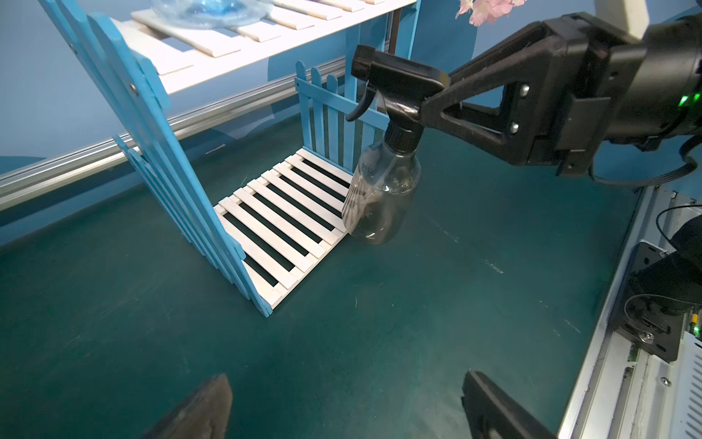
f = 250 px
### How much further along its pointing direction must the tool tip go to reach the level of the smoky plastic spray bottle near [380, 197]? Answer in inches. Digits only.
6.4

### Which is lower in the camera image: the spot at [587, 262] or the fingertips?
the fingertips

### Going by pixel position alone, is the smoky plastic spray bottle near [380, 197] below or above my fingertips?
above

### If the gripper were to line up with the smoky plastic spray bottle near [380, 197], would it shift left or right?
right

